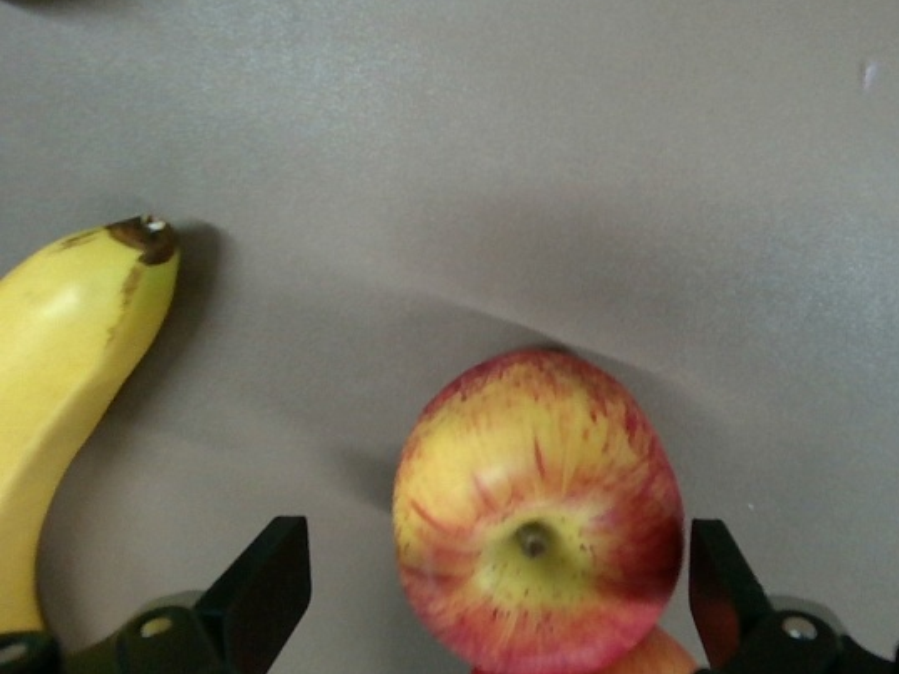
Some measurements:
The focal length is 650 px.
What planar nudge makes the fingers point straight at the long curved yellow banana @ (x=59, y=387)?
left 10.9 cm; up 4.3 cm
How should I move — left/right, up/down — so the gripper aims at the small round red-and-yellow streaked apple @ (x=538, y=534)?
right 1.0 cm; up 1.6 cm
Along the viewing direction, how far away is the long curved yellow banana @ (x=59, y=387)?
15.9 cm
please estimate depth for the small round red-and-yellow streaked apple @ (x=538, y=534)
13.9 cm
